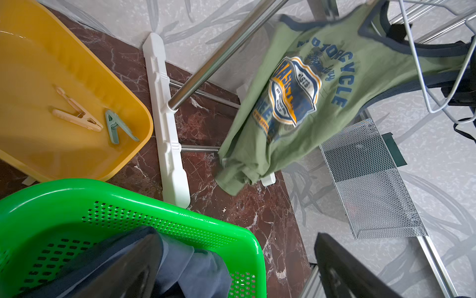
Where do I need to move, side to side and up and down, to be pointing at the yellow tray near (x=39, y=52) in meters? No need to be exact.
Answer:
left by 0.30 m, up by 0.10 m
Estimate the straight-line distance from the gripper tips to the green basket near (x=64, y=190). Report lengths in meters. No need to be exact.
Answer:
~0.18 m
What forward distance along the gripper's pointing direction separates the fingertips from the yellow tray near (x=39, y=52) in meters? No need to be exact.
Answer:
~0.23 m
